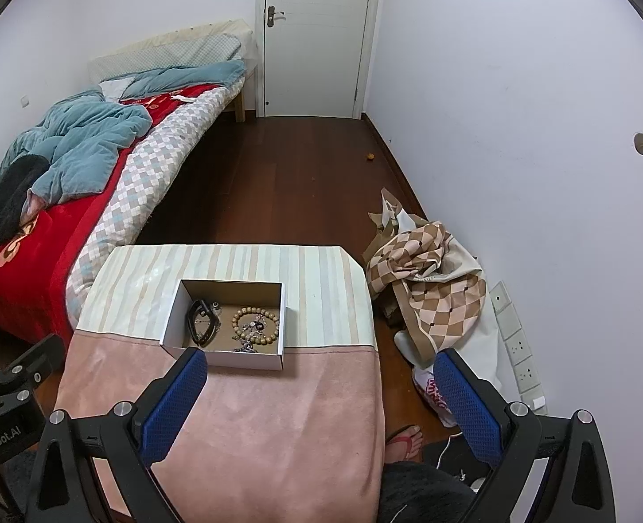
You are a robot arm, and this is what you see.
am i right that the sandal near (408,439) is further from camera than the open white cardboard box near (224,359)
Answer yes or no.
yes

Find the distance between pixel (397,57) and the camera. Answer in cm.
About 134.6 centimeters.

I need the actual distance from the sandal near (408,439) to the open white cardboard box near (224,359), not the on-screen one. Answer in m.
Around 0.619 meters.

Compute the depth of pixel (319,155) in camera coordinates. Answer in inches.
Estimated at 68.1 inches.

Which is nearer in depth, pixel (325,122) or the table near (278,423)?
The table near (278,423), by the look of it.

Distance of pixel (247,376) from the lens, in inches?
About 15.1 inches.

